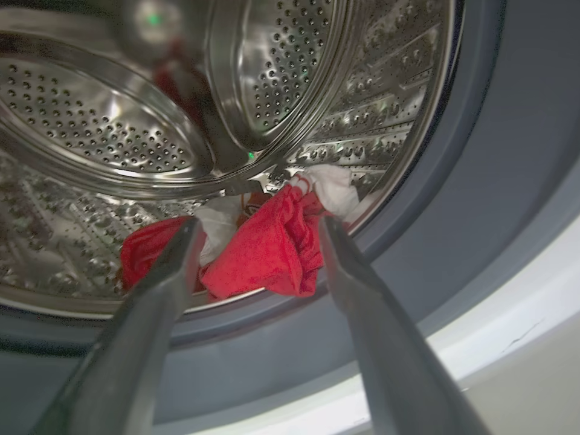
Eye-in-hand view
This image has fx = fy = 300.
[request] Tell me how far into the scene the clothes at (268, 256) sits, measured from the camera.
1. 1.11 meters
2. 0.11 meters
3. 0.24 meters
4. 0.52 meters
[reply] 3
[request] Tell me how far into the scene the point at (72, 337) sits, measured from the camera.
1. 0.36 meters
2. 0.18 meters
3. 0.05 meters
4. 0.09 meters
[reply] 2
[request] Tell me how far into the scene the point at (406, 341) sits, measured from the camera.
1. 0.03 meters
2. 0.14 meters
3. 0.31 meters
4. 0.06 meters
[reply] 4
[request] Tell me how far into the scene the point at (541, 322) sits, measured from the camera.
1. 0.21 meters
2. 0.72 meters
3. 0.39 meters
4. 1.33 meters
[reply] 1
[request] Tell me how far into the scene the point at (396, 226) sits, measured from the camera.
1. 0.13 meters
2. 0.23 meters
3. 0.76 meters
4. 0.42 meters
[reply] 2
[request] Tell me how far into the scene the point at (193, 411) sits, measured from the camera.
1. 0.72 meters
2. 0.37 meters
3. 0.10 meters
4. 0.19 meters
[reply] 4
[request] What is the direct line distance between the point at (541, 322) and the clothes at (268, 256)?
1. 0.10 meters
2. 0.20 meters
[reply] 2
